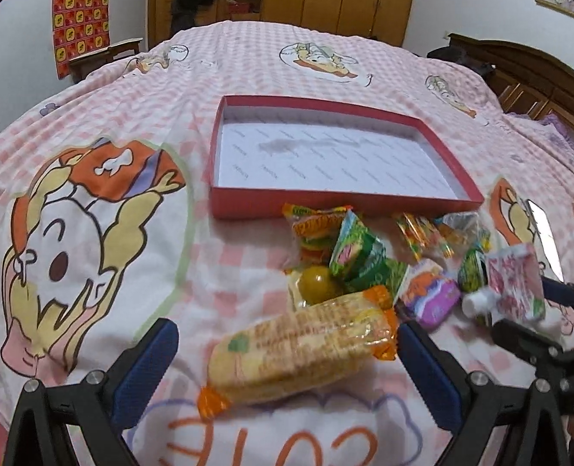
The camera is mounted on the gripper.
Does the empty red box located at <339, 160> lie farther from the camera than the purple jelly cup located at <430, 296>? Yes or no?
Yes

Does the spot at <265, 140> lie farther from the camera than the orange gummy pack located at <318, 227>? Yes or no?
Yes

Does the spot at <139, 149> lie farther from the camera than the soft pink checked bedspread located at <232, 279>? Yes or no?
Yes

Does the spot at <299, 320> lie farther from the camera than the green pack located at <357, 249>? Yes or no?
No

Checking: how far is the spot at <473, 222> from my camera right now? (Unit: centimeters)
20.6 centimeters

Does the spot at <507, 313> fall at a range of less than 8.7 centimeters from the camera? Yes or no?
No

